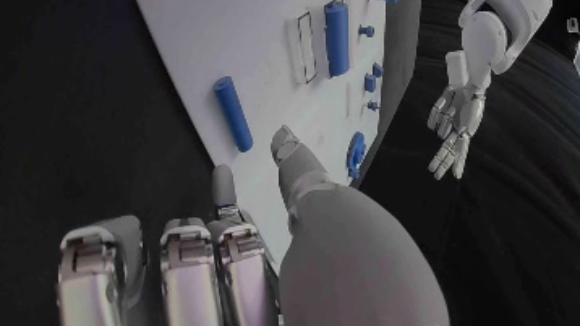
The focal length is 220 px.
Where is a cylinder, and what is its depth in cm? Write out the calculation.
Location: (235, 111)
Edge pixels: (220, 80), (246, 151)
Size in pixels = √((246 − 220)² + (151 − 80)²) = 76 px
Real size ≈ 5.1 cm
Distance = focal length × real size / size in pixels = 220 × 5.1 / 76 = 14.8 cm
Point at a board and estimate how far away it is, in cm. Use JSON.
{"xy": [229, 4], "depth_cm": 12.9}
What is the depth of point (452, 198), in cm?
76.9
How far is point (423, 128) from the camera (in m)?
0.98
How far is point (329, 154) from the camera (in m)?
0.34
